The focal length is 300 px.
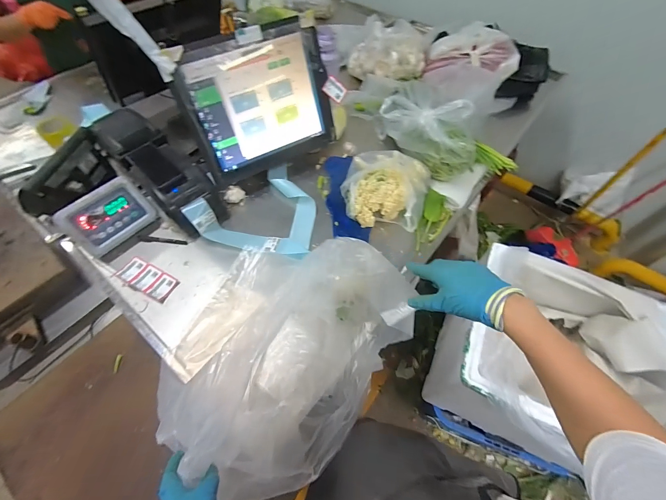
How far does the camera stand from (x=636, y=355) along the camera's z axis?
815 mm

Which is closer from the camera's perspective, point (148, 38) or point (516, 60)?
point (148, 38)

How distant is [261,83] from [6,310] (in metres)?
1.068

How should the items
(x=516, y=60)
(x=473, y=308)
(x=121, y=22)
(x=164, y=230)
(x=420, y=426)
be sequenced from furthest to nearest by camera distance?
1. (x=420, y=426)
2. (x=516, y=60)
3. (x=164, y=230)
4. (x=121, y=22)
5. (x=473, y=308)

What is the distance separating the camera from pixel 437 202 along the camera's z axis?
90.1 centimetres

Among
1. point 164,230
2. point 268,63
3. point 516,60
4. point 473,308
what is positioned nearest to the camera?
point 473,308

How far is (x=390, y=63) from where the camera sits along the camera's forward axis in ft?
3.821

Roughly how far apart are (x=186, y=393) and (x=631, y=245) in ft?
7.664

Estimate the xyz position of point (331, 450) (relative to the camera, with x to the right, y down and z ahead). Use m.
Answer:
(-0.004, 0.392, 0.593)

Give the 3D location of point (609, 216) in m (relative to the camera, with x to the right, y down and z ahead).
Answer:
(1.479, -0.176, 1.620)

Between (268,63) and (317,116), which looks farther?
(317,116)

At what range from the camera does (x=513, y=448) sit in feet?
3.227

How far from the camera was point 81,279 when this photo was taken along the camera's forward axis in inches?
43.16

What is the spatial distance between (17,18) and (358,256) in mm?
1485

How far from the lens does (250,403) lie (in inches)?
24.56

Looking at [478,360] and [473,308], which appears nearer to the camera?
[473,308]

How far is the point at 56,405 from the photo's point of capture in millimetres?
828

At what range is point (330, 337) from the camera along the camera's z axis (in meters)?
0.704

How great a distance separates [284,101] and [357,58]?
0.558 meters

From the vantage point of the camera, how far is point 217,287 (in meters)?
0.781

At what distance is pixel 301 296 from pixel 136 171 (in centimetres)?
59.3

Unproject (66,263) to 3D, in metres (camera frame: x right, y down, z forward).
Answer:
(-0.898, 0.046, 1.023)

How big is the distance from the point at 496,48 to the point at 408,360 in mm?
1300
